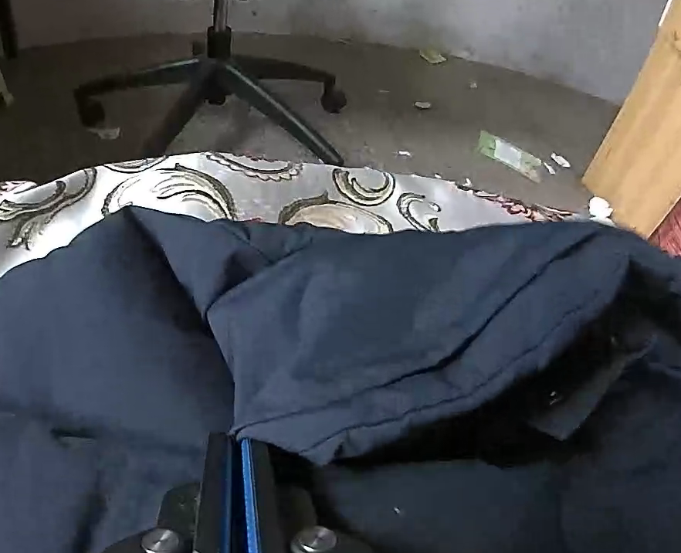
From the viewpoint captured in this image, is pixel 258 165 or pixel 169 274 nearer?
pixel 169 274

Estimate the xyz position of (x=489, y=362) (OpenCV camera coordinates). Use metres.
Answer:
(0.040, 0.021, 0.119)

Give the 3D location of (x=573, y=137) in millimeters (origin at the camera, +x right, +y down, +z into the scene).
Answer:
(876, -515, 1554)

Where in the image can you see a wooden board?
(673, 97)

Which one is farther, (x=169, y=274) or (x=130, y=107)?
(x=130, y=107)

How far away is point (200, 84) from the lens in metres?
0.88

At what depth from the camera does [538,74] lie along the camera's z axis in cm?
184.5

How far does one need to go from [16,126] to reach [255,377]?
1.21 metres

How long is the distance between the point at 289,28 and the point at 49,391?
1.67 metres

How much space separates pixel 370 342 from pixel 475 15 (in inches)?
73.78

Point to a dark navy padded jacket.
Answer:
(103, 407)

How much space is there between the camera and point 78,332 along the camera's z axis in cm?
13.3

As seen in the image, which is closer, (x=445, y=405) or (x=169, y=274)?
(x=445, y=405)

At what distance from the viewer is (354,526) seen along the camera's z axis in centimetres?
9.9

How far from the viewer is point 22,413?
0.11 meters

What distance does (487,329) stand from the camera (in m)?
0.12

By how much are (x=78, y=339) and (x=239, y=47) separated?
1.48 metres

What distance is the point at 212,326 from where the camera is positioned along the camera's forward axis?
5.62 inches

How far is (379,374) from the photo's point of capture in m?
0.12
